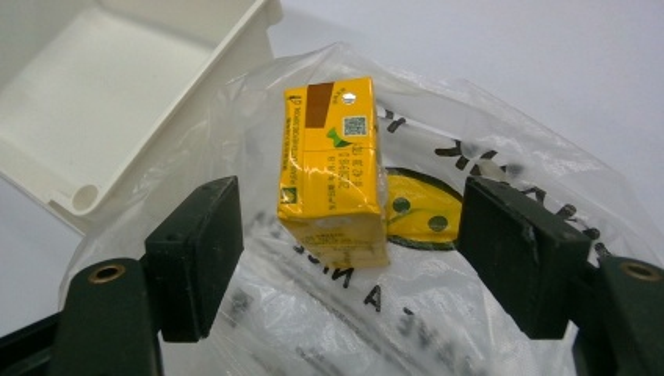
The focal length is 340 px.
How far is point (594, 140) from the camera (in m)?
0.23
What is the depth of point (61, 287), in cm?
25.2
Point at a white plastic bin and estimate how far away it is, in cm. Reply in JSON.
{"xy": [116, 66], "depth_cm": 34.1}
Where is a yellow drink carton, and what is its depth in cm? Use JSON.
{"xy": [332, 190], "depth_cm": 13.0}
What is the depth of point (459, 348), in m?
0.19
